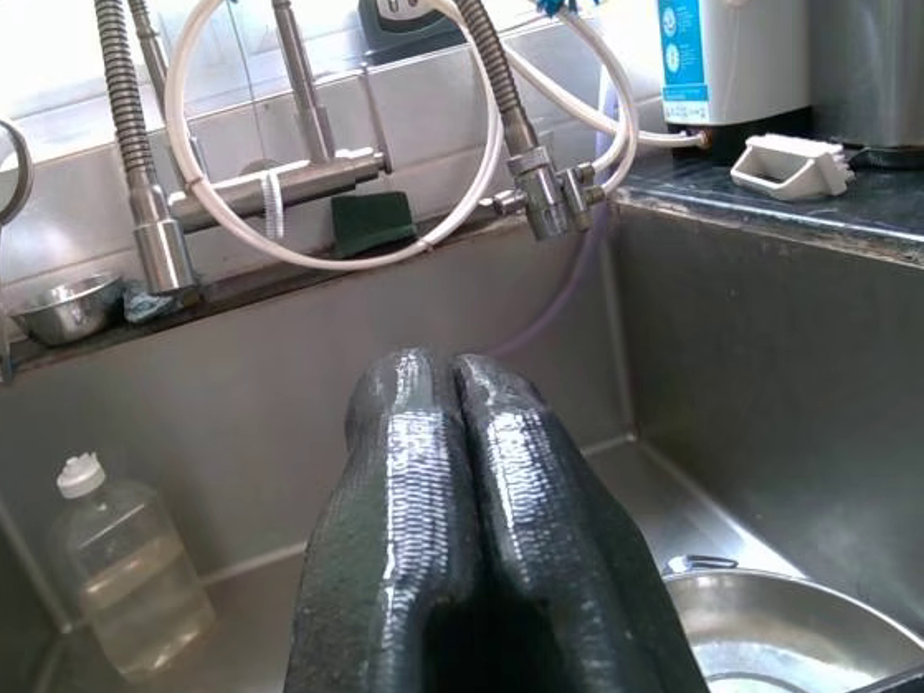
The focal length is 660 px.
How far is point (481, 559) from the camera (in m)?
0.061
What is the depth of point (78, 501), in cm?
44.9
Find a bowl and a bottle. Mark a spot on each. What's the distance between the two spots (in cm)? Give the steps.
Bowl: pixel (66, 313), depth: about 48.5 cm
Bottle: pixel (142, 602), depth: about 47.7 cm
Gap across the image: about 22.0 cm
Depth gap = 48.5 - 47.7 = 0.8 cm
Straight-line distance = sqrt(gap across the image^2 + depth gap^2) = sqrt(22.0^2 + 0.8^2) = 22.0 cm
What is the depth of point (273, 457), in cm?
54.1
